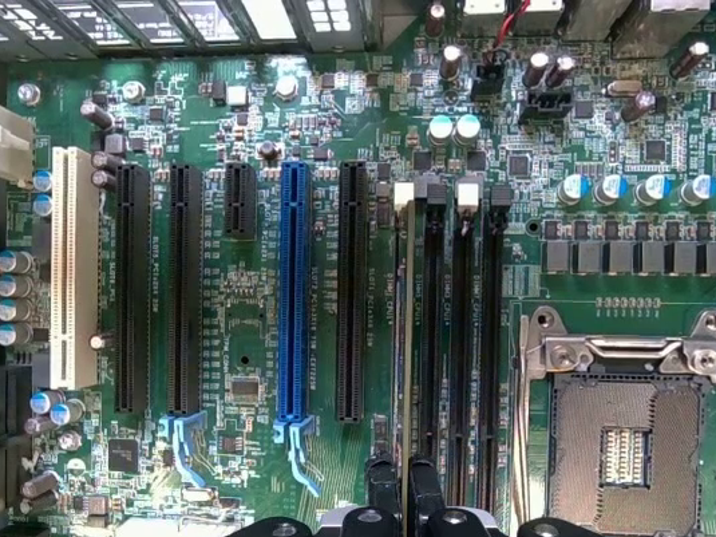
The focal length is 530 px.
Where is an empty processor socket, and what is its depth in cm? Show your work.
Pixel: (620, 449)
Edge pixels: (551, 455), (696, 457)
Apparent size = sqrt((696 - 551)^2 + (457 - 455)^2) = 145 px
Physical size ≈ 4.9 cm
Distance from the camera = focal length * physical size / apparent size = 530 * 4.9 / 145 = 17.9 cm
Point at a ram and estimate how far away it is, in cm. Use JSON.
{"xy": [402, 335], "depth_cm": 18.7}
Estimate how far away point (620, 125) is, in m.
0.181
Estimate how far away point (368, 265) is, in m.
0.189
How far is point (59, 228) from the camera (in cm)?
18.5
